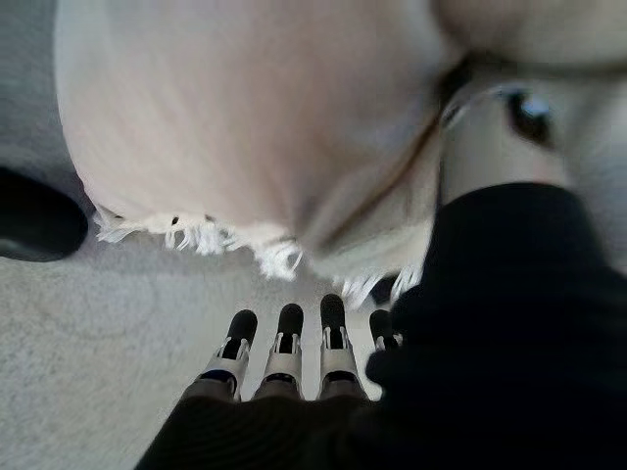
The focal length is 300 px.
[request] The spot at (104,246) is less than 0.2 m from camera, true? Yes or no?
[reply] no
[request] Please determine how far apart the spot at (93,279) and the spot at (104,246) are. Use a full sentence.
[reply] distance from the spot at (93,279) to the spot at (104,246) is roughly 0.029 m
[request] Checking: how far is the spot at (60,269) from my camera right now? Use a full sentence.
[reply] The camera's distance to the spot at (60,269) comes out to 0.246 m.
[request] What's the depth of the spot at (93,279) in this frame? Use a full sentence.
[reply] The camera sees the spot at (93,279) at a depth of 0.253 m.
